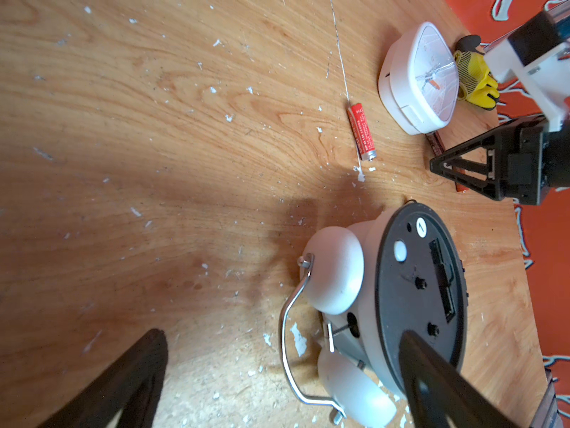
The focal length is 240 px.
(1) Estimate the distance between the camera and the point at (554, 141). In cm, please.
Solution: 20.8 centimeters
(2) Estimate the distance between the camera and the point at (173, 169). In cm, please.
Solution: 12.8 centimeters
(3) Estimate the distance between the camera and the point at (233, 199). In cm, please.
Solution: 14.6 centimeters
